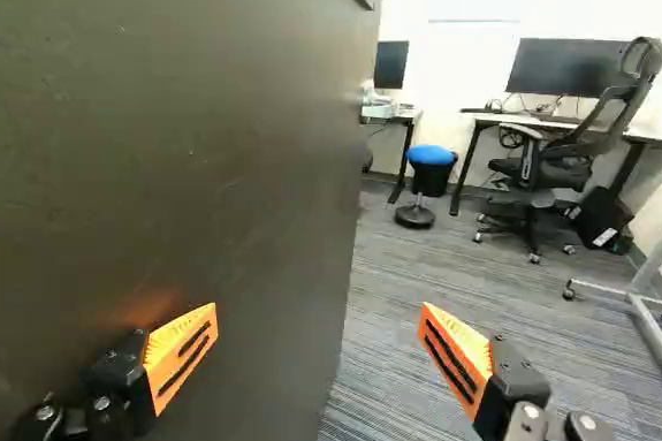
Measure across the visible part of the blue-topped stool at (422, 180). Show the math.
Actual size ~ 62.2 cm
Edge pixels: (406, 226), (435, 145)
Apparent size = sqrt((435 - 406)**2 + (226 - 145)**2) = 86 px
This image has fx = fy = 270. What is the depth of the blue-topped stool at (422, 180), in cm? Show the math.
Depth = focal length * actual size / apparent size = 270 * 62.2 / 86 = 195.3 cm
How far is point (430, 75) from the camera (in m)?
2.486
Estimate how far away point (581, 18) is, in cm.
190.0
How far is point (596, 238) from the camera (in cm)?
193.7
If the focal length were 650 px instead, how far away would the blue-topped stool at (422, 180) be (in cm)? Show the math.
Depth = focal length * actual size / apparent size = 650 * 62.2 / 86 = 470.1 cm
